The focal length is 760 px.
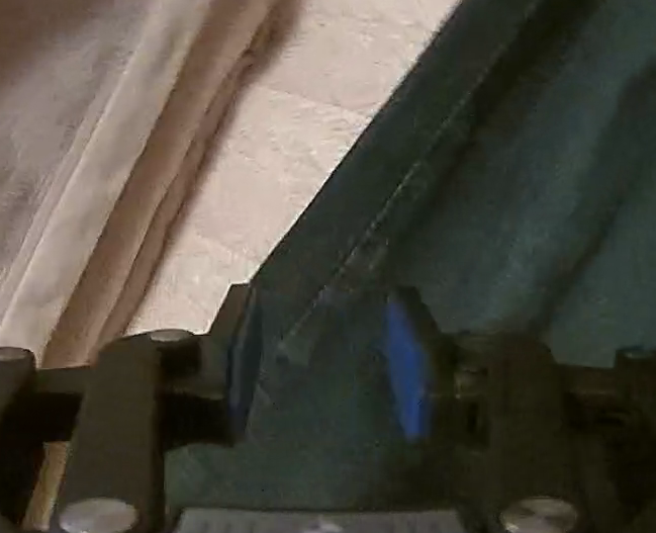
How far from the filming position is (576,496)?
70 millimetres

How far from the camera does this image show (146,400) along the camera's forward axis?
0.089m

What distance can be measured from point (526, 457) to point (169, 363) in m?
0.052

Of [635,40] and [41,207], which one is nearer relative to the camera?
[635,40]

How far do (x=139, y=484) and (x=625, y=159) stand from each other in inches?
6.60

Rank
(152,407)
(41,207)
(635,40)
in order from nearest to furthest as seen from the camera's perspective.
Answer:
(152,407), (635,40), (41,207)

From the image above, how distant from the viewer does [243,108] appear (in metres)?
0.295

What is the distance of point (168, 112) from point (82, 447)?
0.685 ft

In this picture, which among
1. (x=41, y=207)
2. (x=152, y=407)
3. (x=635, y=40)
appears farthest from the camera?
(x=41, y=207)

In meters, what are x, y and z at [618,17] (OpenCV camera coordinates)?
(0.085, -0.070, 0.199)

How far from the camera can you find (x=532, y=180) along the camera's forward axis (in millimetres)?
206

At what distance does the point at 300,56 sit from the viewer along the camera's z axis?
0.287 meters

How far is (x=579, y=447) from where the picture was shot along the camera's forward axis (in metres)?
0.078

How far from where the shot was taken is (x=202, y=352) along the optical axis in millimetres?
108

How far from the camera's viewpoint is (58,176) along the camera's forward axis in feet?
0.819

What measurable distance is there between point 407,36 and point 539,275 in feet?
0.363

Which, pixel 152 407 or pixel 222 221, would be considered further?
pixel 222 221

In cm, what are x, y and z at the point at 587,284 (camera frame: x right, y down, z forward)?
(7.0, 0.6, 19.6)

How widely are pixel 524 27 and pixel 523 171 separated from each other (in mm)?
42

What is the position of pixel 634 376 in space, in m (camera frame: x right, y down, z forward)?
(0.038, 0.015, 0.089)

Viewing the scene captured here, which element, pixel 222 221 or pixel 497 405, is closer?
pixel 497 405

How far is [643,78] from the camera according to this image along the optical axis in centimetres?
19.4

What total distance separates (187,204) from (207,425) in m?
0.205
